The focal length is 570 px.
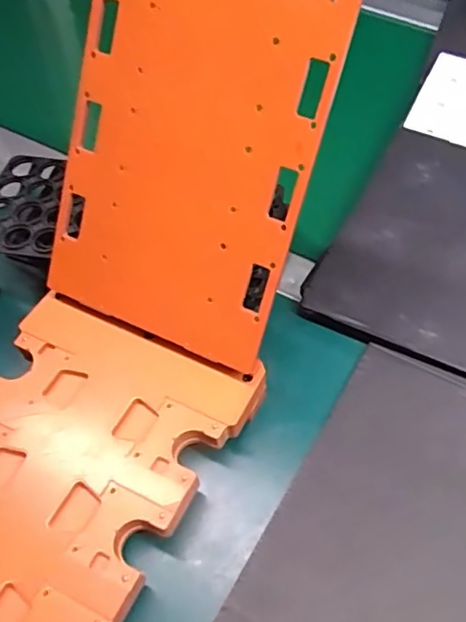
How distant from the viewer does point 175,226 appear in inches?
14.40

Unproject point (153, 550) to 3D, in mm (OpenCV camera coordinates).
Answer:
(-47, 147, 358)

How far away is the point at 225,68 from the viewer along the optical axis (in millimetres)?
330

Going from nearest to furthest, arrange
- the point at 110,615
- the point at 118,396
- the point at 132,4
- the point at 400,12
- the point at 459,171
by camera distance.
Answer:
the point at 110,615 → the point at 132,4 → the point at 118,396 → the point at 459,171 → the point at 400,12

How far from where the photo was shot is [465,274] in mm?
440

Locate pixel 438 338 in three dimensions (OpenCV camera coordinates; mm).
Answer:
(154, 20, 411)

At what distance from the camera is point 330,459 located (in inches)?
14.92

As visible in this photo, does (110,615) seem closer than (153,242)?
Yes

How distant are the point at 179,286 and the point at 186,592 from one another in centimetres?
18.6

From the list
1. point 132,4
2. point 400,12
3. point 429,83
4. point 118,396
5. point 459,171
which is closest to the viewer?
point 132,4

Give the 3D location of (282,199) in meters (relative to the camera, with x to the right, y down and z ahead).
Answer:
(0.029, -0.066, 0.333)

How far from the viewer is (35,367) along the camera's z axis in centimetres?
39.9

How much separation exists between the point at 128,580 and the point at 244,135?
25.6cm

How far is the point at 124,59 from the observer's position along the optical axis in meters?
0.352

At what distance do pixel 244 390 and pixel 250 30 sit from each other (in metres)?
0.215

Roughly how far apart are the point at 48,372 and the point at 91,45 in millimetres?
208

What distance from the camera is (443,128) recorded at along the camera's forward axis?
0.538 meters

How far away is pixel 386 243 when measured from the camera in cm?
45.9

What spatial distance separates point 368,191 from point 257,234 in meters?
0.195

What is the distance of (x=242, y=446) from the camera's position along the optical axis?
391 millimetres

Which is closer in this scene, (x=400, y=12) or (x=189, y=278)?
(x=189, y=278)

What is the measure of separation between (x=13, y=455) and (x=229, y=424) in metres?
0.132

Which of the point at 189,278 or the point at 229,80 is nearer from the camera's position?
the point at 229,80
